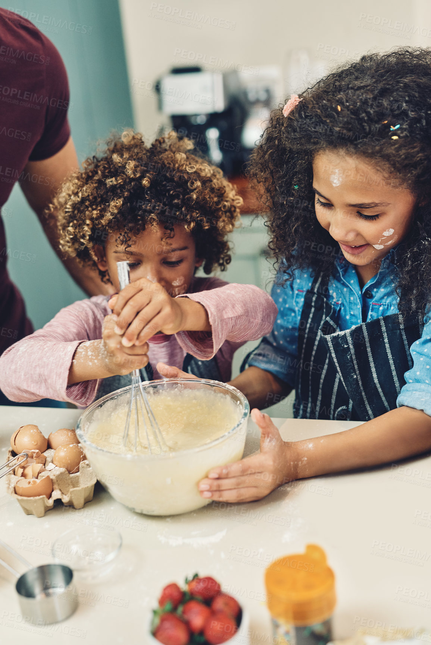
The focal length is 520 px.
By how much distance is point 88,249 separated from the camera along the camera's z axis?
124 cm

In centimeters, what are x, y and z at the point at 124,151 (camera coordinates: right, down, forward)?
(-21, -40, 120)

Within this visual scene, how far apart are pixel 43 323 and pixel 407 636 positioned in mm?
2035

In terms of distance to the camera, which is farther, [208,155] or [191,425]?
[208,155]

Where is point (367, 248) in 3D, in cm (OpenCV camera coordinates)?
(28, -14, 97)

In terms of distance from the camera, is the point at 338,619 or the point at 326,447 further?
the point at 326,447

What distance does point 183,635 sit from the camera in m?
0.48

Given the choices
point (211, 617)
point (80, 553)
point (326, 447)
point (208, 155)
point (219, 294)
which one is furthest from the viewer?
point (208, 155)

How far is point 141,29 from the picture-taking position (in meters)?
3.13

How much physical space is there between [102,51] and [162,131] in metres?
0.48

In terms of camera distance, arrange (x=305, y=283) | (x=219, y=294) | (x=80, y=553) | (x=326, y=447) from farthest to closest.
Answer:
(x=305, y=283)
(x=219, y=294)
(x=326, y=447)
(x=80, y=553)

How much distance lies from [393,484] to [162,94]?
105 inches

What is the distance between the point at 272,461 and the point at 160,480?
18 centimetres

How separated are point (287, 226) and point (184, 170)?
265 mm

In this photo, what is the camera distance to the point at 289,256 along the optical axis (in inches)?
47.1

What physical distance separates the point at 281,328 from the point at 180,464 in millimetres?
644

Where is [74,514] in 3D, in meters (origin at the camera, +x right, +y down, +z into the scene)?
(-0.21, 0.29, 0.77)

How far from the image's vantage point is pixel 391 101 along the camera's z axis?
0.85 meters

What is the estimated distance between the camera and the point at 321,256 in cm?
117

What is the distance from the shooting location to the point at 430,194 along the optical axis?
0.92 metres

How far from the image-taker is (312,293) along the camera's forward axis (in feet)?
3.97

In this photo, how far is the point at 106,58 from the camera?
2725mm

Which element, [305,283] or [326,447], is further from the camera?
[305,283]
